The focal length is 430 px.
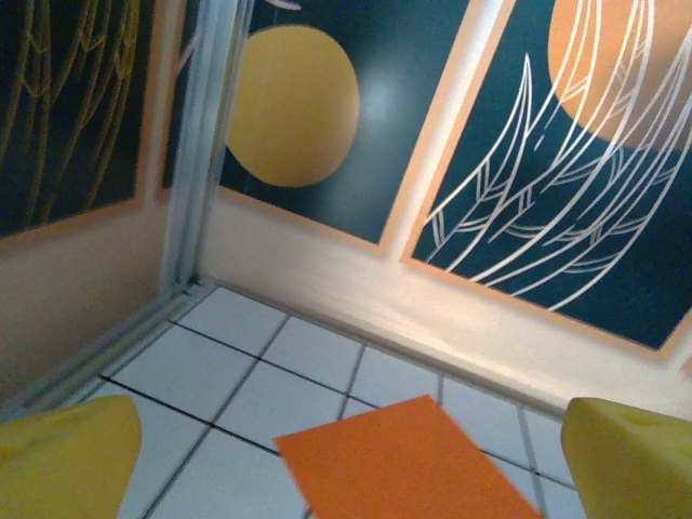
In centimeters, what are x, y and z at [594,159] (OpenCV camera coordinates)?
(25.8, -10.6, 43.8)

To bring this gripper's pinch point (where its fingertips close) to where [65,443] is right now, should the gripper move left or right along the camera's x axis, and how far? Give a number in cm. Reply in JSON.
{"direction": "left", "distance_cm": 4.8}

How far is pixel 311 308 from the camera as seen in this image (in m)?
0.561

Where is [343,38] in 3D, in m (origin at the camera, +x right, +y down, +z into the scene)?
(-0.001, -0.235, 0.448)

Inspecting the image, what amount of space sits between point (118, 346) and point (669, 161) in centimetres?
57.1

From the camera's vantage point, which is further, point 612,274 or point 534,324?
point 534,324

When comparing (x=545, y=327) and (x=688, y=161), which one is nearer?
(x=688, y=161)

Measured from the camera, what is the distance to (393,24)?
0.433 meters

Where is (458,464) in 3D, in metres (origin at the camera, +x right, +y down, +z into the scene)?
(0.108, 0.189, 0.398)

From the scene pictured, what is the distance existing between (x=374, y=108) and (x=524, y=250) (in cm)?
23.2

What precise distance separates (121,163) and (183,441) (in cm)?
26.0

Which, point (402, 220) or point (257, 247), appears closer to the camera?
point (402, 220)

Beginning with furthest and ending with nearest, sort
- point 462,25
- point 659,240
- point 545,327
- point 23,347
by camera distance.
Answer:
point 545,327 > point 659,240 > point 462,25 > point 23,347

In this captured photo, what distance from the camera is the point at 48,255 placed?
1.149 feet

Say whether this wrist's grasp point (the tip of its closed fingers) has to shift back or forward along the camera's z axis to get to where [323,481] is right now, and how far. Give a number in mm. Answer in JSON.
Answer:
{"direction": "forward", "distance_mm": 245}

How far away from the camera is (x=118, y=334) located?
0.419 metres

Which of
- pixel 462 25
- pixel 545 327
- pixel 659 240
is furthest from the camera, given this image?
pixel 545 327

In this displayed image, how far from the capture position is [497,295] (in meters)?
0.507

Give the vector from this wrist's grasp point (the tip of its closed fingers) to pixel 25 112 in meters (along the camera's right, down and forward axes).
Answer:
(-0.222, -0.138, 0.200)

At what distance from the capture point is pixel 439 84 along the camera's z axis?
0.444 metres

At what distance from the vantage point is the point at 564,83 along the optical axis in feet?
1.377

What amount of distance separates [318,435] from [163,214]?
308mm

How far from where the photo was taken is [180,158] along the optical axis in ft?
1.593

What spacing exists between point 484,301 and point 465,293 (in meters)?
0.025

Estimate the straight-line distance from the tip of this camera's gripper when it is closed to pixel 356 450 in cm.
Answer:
31.3

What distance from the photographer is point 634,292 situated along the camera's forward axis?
1.560ft

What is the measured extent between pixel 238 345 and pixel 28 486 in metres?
0.402
